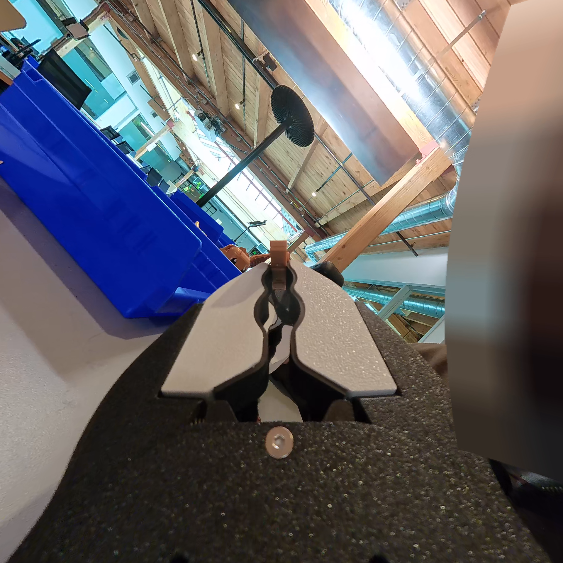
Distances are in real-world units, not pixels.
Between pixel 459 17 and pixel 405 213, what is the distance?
153.5 cm

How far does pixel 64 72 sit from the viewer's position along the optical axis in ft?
7.251

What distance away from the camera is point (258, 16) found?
1944 millimetres

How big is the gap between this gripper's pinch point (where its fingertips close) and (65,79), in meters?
3.489

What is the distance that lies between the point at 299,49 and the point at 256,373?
109.32 inches

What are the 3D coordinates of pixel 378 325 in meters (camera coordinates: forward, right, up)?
(0.084, 0.035, -0.016)

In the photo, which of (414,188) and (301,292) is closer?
(301,292)

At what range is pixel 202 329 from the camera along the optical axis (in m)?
0.083

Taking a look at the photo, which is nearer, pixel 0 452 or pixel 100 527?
pixel 100 527

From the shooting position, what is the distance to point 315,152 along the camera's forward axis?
4.524 meters

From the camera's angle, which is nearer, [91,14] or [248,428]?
[248,428]

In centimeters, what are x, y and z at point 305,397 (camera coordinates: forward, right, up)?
(7.4, 0.8, -3.6)

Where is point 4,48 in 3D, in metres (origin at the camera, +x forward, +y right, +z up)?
(3.853, -4.513, 3.795)

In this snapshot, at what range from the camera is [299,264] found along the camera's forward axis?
122 mm

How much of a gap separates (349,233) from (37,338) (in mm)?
2076

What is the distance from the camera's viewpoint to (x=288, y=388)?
470 mm

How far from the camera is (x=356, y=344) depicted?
77mm

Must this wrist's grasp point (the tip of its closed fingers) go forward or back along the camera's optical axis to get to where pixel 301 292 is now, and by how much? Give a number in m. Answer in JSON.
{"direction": "back", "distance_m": 0.043}

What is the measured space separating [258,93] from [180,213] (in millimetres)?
4690

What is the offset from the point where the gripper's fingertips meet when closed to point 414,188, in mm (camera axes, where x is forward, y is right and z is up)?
(1873, 1139, 781)

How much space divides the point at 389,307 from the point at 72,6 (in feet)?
27.182

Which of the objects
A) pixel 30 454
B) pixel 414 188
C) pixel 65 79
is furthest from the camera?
pixel 65 79

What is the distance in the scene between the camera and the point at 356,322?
0.281 feet

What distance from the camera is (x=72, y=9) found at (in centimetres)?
472.9

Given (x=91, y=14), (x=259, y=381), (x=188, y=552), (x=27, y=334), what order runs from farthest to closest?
1. (x=91, y=14)
2. (x=27, y=334)
3. (x=259, y=381)
4. (x=188, y=552)

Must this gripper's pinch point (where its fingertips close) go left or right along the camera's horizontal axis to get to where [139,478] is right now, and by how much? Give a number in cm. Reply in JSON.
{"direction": "left", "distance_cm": 2.6}

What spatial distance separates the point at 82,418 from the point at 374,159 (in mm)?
2548
